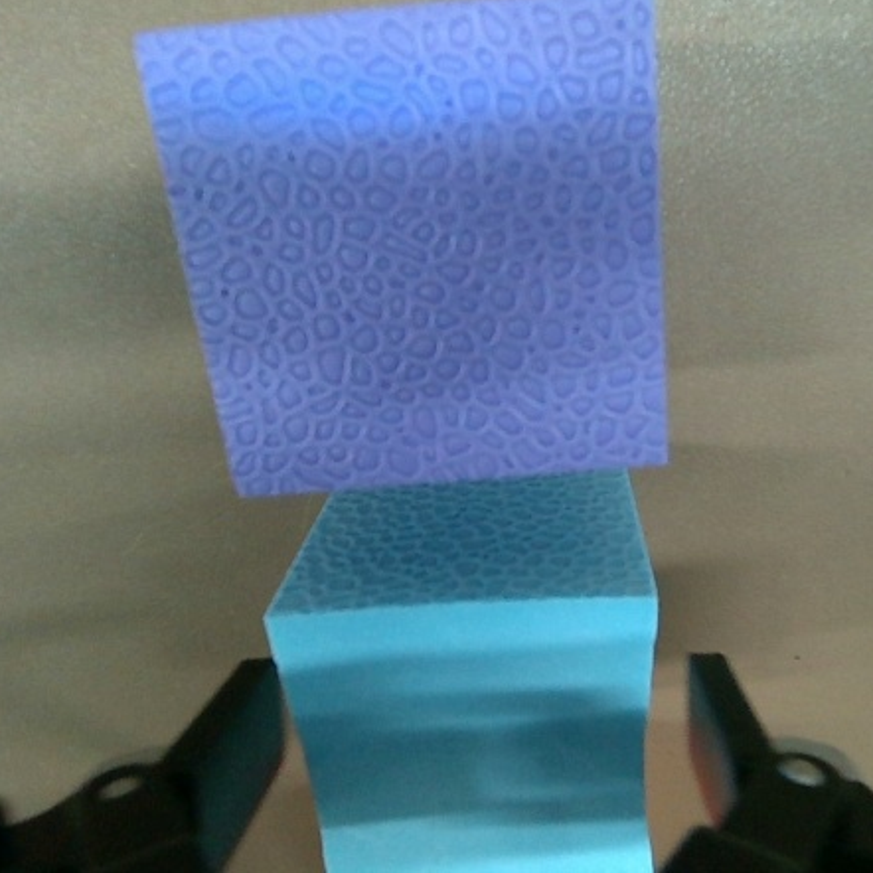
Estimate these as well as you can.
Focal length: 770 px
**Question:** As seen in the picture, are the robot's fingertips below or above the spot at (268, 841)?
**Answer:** Above.

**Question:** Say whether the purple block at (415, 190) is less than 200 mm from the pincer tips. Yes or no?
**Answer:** Yes.

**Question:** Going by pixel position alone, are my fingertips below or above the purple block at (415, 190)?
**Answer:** Below.

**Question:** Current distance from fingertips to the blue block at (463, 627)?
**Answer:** 0.055 m.

